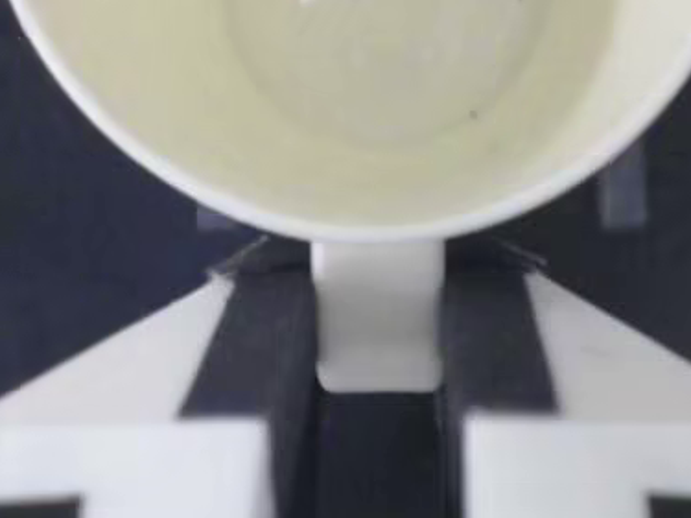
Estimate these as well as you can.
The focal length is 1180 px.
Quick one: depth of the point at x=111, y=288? About 26.5 centimeters.
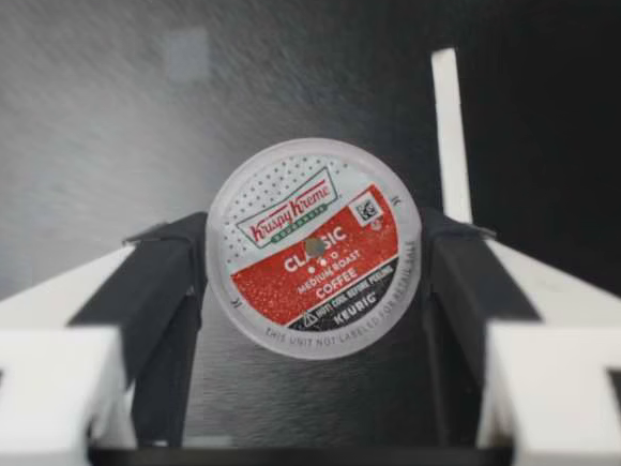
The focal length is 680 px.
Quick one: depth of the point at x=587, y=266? About 25.6 centimeters.
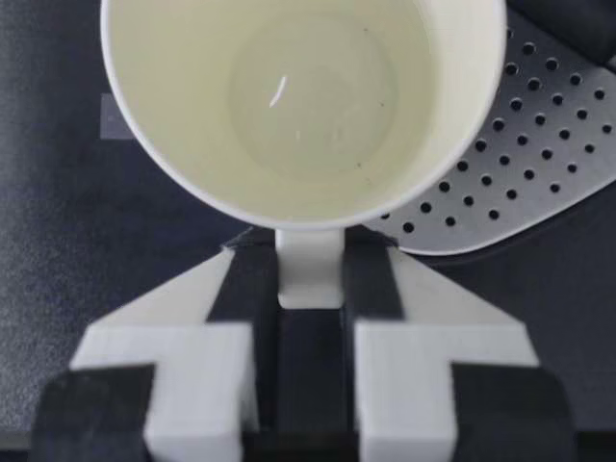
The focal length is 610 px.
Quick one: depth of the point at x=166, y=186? About 24.8 centimeters.
